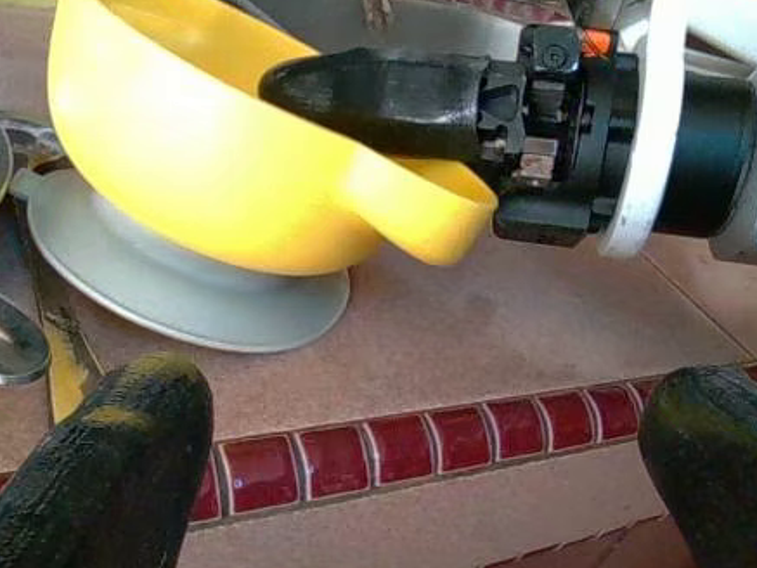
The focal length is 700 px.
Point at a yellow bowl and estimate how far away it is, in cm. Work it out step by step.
Pixel: (193, 141)
Endpoints: (51, 45), (460, 257)
Span in pixels = sqrt((460 - 51)**2 + (257 - 45)**2) = 461 px
Physical span ~ 11.0 cm
Distance = focal length * physical span / span in pixels = 700 * 11.0 / 461 = 16.7 cm
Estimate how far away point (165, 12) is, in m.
0.219
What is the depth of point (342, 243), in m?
0.178
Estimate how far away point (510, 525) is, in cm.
22.4
